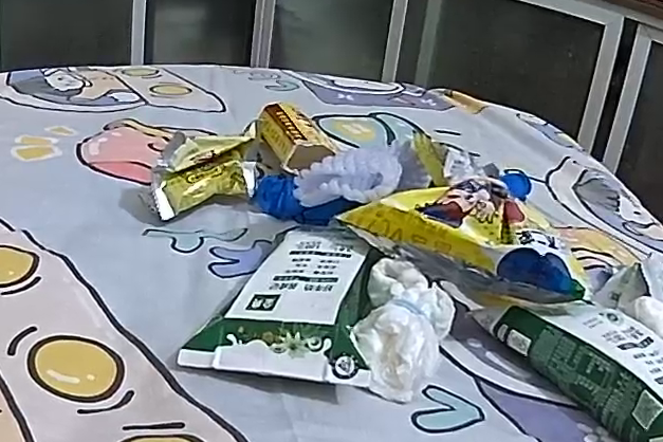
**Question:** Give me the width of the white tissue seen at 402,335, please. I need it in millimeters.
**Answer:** 39 mm.

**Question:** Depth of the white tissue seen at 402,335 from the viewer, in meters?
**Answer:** 0.304 m.

